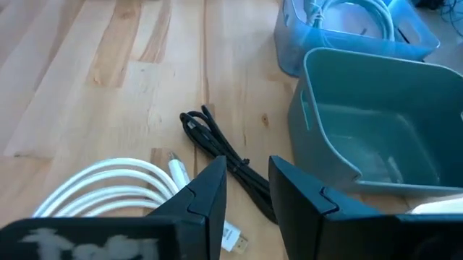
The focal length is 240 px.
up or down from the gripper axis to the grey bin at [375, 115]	Down.
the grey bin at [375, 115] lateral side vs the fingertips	Right.
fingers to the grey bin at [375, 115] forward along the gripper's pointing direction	215 mm.
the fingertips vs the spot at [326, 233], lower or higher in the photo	Higher.
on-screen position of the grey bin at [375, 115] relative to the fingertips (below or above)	Above.
